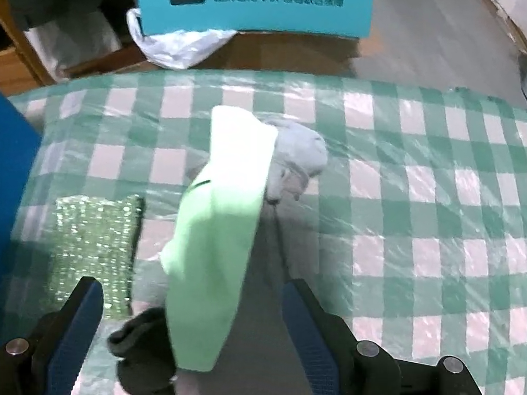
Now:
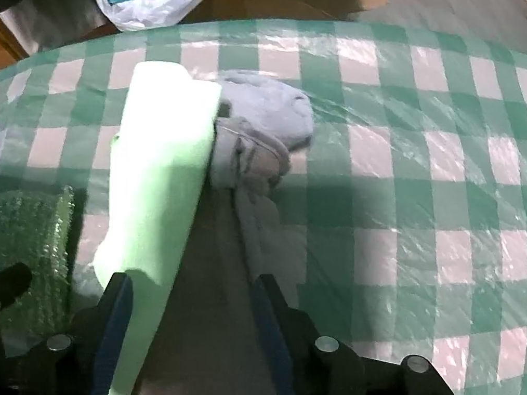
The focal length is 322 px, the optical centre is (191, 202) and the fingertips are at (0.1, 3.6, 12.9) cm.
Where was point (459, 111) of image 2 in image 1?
[433, 150]
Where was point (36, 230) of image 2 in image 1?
[103, 230]
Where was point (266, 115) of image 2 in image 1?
[297, 151]
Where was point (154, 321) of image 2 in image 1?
[230, 309]
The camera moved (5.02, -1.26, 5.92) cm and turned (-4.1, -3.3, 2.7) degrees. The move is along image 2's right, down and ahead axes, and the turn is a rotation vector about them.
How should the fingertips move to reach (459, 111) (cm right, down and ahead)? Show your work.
Same point in image 1: (433, 150)
Lens distortion: too large to triangulate
Depth by eye ≈ 16.7 cm
Right of the camera ≈ 19.7 cm
Down from the camera ≈ -6.7 cm
Offset = (right, down, depth) − fingertips = (19.7, -6.7, 16.7) − (0.1, 3.6, 12.9) = (19.6, -10.3, 3.8) cm
Would closing now pinch that exact spot? no
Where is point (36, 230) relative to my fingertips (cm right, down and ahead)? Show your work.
Same point in image 1: (103, 230)
Lens distortion: too large to triangulate
Depth by eye ≈ 20.3 cm
Right of the camera ≈ -10.7 cm
Down from the camera ≈ 1.9 cm
Offset = (right, down, depth) − fingertips = (-10.7, 1.9, 20.3) − (0.1, 3.6, 12.9) = (-10.8, -1.7, 7.4) cm
Would closing now pinch that exact spot? no
